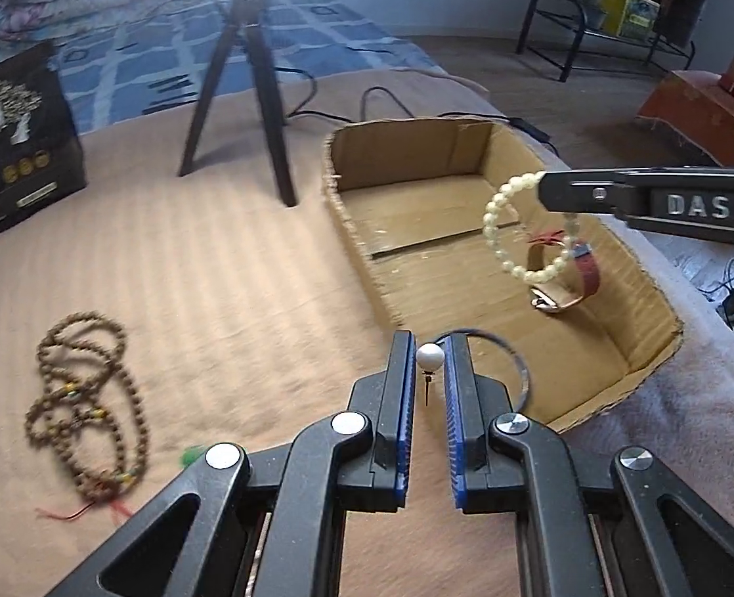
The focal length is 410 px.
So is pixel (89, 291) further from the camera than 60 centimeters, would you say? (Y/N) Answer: N.
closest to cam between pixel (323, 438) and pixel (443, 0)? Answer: Looks like pixel (323, 438).
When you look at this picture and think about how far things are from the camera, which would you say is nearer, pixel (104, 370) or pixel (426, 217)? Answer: Pixel (104, 370).
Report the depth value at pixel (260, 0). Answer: Depth: 24.4 centimeters.
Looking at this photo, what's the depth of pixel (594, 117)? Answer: The depth is 124.5 centimeters.
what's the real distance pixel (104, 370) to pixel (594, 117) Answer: About 162.5 centimeters.
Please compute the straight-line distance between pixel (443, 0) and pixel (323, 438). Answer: Best guess: 199.6 centimeters.
